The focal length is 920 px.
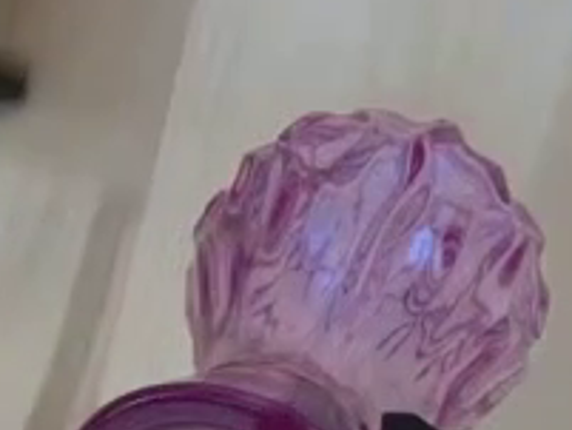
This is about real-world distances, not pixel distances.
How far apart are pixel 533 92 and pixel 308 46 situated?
57mm

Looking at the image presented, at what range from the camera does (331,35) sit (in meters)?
0.237

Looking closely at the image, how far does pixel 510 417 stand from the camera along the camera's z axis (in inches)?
9.55

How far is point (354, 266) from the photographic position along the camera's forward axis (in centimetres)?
12.6

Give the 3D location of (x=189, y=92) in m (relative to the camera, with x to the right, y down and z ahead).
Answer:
(-0.025, -0.031, 0.244)

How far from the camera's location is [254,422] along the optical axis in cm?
9.1

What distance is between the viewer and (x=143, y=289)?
0.252m

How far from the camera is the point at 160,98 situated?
0.804 feet

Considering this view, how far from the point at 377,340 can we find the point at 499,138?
0.125 metres

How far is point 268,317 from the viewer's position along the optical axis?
0.397 feet

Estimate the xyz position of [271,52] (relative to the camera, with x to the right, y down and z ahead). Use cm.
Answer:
(-0.4, -4.1, 24.0)

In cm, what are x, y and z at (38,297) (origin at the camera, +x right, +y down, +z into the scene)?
(-7.0, 2.3, 25.6)

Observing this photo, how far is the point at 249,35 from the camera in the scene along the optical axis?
0.787ft

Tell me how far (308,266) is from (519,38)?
0.422ft

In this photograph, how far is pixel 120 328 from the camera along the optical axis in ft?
0.834

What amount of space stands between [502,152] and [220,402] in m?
0.158
